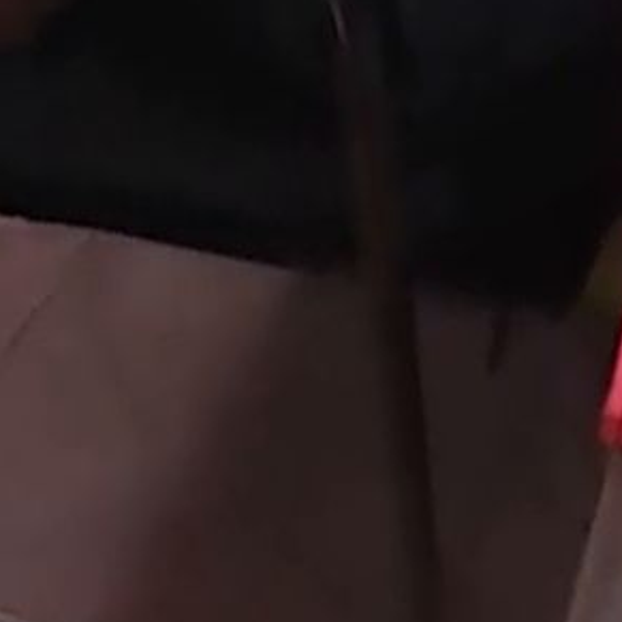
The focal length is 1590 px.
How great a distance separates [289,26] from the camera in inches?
31.59

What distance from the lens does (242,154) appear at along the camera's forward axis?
2.952ft

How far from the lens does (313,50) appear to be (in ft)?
2.670

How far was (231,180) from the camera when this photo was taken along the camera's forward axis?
92.3cm

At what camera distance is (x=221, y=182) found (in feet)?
3.057

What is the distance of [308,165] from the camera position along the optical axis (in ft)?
2.966

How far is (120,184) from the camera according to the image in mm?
938

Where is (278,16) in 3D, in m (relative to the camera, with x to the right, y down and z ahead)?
(-0.016, -0.149, 0.796)

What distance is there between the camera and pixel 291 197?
3.062ft
